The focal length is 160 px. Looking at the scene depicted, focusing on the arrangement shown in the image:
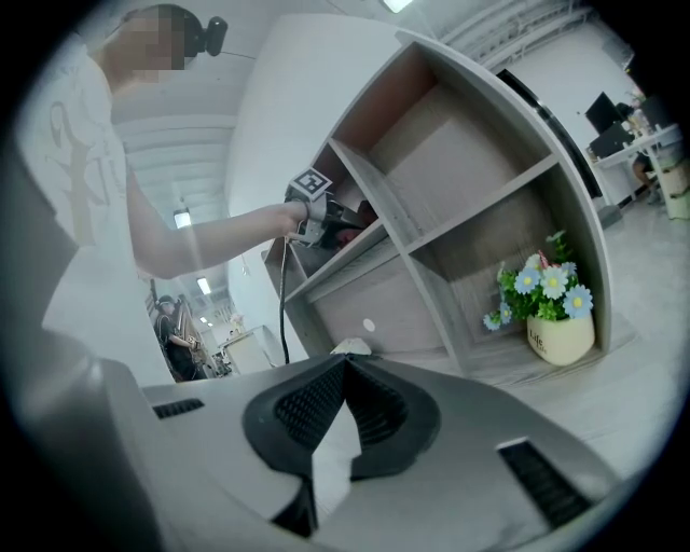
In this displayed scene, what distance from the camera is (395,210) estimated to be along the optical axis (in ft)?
0.995

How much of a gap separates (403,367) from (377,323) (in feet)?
1.524

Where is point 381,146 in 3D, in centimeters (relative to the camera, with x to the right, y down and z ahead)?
(9.0, -31.7, 34.4)

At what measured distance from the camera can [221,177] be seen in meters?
1.654

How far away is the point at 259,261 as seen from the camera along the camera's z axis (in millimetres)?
1260

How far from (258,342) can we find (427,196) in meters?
1.838

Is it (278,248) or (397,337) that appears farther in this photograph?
(278,248)

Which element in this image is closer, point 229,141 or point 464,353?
point 464,353

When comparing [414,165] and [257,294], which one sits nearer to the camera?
[414,165]

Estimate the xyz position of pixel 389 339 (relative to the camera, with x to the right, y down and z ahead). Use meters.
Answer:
(0.148, 0.224, 0.508)

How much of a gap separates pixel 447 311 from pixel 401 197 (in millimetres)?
268

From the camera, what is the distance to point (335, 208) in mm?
323

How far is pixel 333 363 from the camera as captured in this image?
0.092 metres

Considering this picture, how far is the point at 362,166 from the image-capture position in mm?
307

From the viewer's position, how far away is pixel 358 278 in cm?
52.4

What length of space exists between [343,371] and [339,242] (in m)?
0.302

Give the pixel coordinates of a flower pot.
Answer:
(560, 330)

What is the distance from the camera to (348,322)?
626 mm
